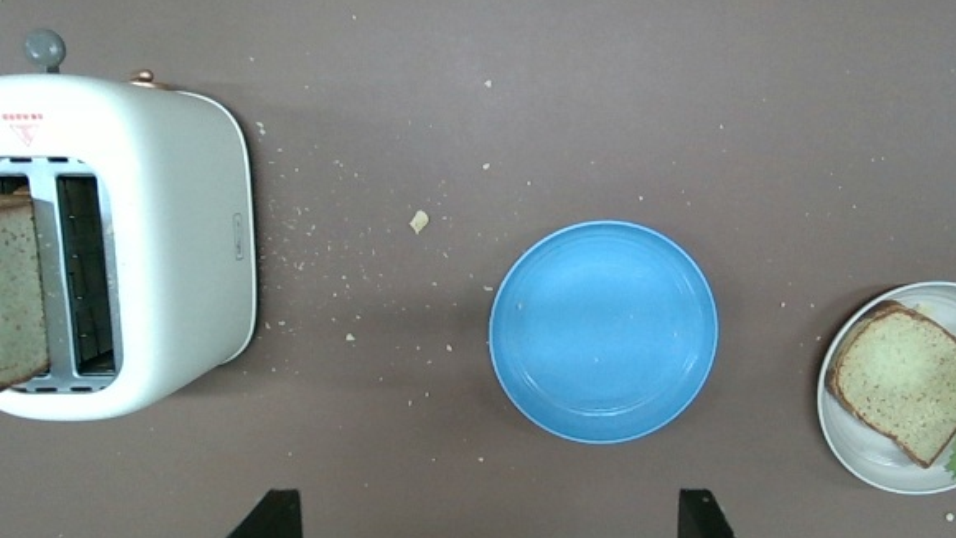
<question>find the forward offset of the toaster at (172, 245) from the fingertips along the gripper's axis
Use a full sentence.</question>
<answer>Moving straight along its axis, the tool tip reaches the level of the toaster at (172, 245) after 25.5 centimeters.</answer>
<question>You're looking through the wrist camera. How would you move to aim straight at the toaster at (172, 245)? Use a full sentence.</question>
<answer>Depth aside, aligning with the toaster at (172, 245) needs a move of 22.5 centimeters to the left and 5.1 centimeters up.</answer>
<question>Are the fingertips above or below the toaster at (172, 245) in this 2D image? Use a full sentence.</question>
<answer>In the 2D image, the fingertips are below the toaster at (172, 245).</answer>
